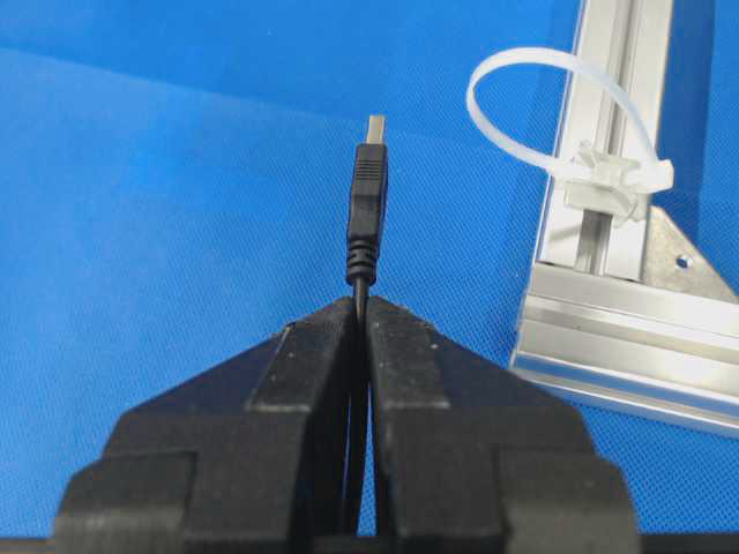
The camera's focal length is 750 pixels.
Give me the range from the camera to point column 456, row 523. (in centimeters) 6.5 centimeters
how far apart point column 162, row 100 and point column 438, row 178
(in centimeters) 11.2 centimeters
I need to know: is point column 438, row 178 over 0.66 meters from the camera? no
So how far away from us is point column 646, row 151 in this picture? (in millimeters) 207 millimeters
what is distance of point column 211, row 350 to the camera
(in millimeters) 242 millimeters
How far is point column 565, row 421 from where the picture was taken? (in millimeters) 79 millimeters
